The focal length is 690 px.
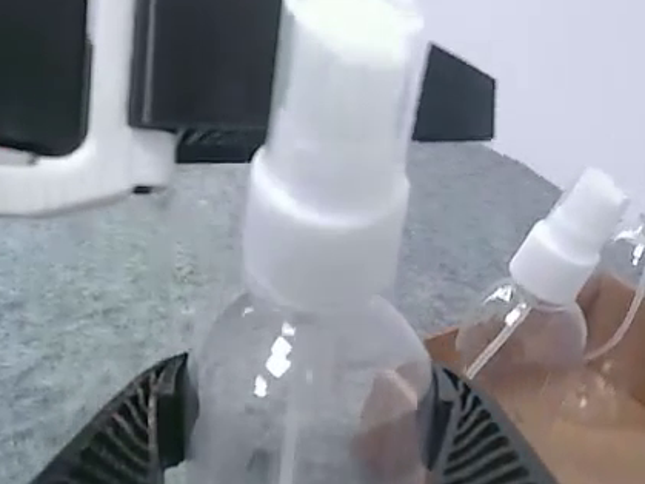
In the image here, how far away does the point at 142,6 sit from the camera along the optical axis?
10.2cm

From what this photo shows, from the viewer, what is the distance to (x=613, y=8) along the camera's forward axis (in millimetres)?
484

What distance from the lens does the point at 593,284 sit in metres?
0.35

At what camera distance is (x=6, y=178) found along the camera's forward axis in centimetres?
9.6

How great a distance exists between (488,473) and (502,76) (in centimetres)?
50.6

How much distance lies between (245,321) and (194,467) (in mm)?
30

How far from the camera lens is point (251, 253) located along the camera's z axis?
110 mm

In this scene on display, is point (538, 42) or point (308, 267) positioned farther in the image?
point (538, 42)

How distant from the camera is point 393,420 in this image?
11.9cm

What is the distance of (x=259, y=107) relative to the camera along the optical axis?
11.3 cm

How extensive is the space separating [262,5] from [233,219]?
32.2 centimetres

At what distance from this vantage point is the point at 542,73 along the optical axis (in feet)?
1.76

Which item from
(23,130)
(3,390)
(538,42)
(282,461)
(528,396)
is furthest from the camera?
(538,42)

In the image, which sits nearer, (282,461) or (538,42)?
(282,461)

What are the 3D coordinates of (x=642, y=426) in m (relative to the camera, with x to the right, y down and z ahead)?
(0.155, 0.089, 0.335)

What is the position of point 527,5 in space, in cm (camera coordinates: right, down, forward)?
(15.8, -18.2, 53.2)

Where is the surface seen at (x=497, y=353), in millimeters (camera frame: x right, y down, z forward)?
(60, 38, 236)

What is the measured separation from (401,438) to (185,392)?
0.04 metres

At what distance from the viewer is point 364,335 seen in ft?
0.37

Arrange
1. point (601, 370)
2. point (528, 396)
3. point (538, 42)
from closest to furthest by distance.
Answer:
point (528, 396)
point (601, 370)
point (538, 42)

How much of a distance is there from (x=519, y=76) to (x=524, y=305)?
37.1 cm

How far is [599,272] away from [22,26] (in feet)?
1.03

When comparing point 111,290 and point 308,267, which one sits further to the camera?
point 111,290
